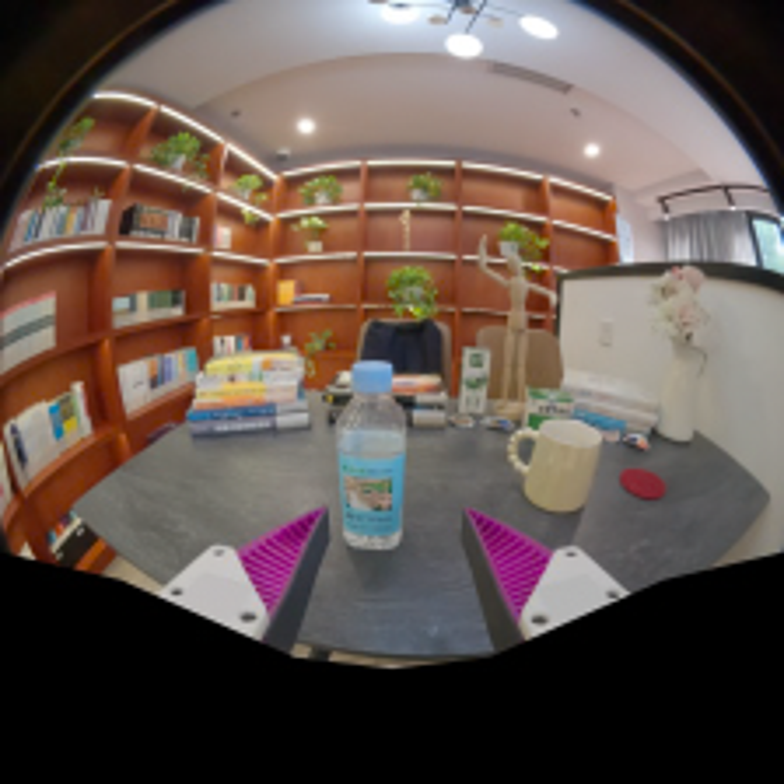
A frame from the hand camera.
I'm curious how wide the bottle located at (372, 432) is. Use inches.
I'd say 1.9 inches.
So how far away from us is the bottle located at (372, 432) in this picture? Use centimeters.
Looks like 22.2 centimeters.
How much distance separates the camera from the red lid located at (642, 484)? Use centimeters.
Close to 30.9 centimeters.
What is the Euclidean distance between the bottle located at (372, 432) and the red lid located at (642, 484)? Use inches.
My estimate is 15.6 inches.
